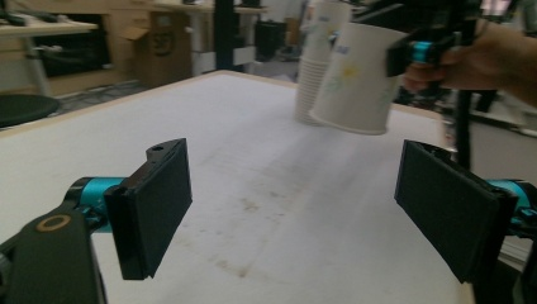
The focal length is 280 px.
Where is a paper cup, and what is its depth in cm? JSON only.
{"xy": [356, 91], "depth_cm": 21.8}
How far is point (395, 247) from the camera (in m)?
0.231
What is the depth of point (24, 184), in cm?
27.0
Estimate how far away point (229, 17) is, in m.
1.431
